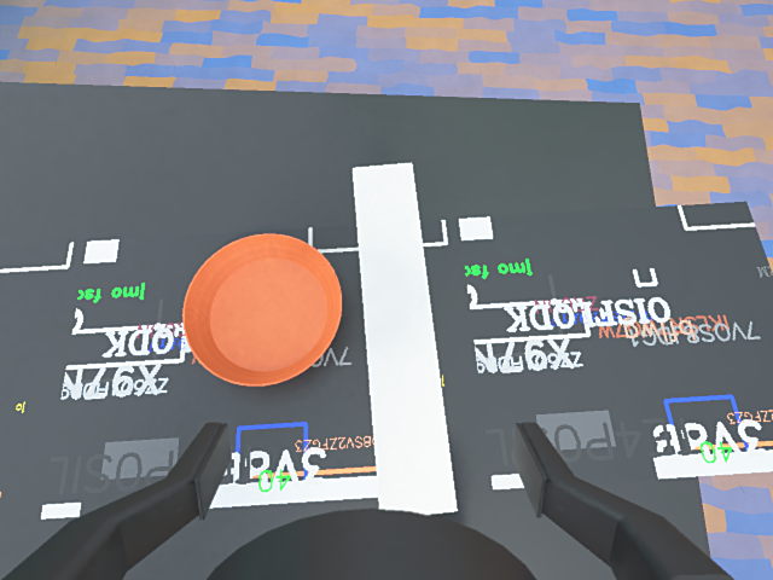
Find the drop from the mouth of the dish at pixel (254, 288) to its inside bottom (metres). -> 0.02 metres
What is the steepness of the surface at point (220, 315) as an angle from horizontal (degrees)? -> 0°
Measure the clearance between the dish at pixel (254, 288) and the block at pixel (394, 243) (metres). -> 0.02 metres
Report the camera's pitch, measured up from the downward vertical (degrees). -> 19°
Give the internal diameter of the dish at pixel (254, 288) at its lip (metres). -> 0.11 metres
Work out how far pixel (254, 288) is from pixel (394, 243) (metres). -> 0.17 metres
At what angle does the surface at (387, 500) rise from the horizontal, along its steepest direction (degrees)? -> 1°
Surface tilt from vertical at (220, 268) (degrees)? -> 35°
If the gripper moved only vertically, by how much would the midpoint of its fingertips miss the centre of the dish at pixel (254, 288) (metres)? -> 0.13 metres
